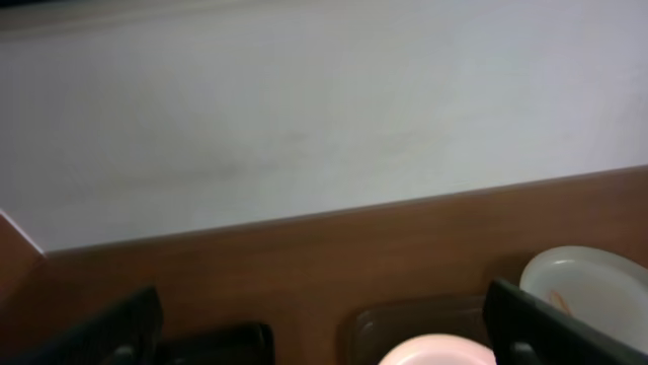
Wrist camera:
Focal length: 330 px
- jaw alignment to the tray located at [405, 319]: right: 10.9 centimeters, down: 29.0 centimeters
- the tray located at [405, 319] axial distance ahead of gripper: 24.7 centimeters
